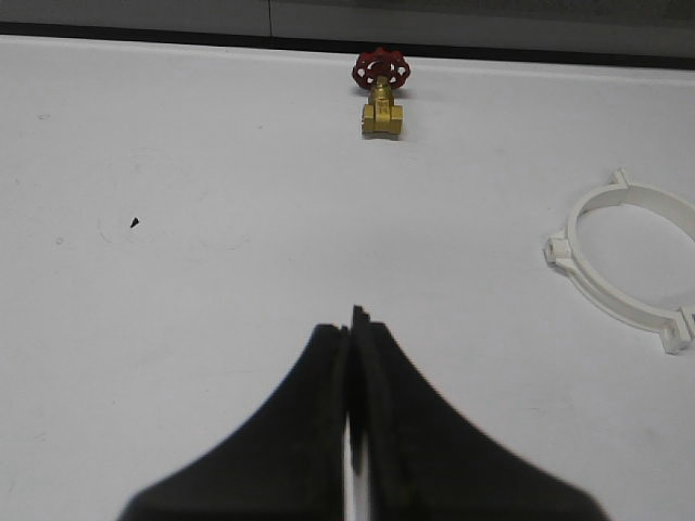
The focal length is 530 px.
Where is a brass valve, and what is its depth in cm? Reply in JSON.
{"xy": [380, 71], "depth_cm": 48.2}
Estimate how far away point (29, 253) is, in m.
0.376
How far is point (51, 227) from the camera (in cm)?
39.1
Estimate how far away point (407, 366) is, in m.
0.101
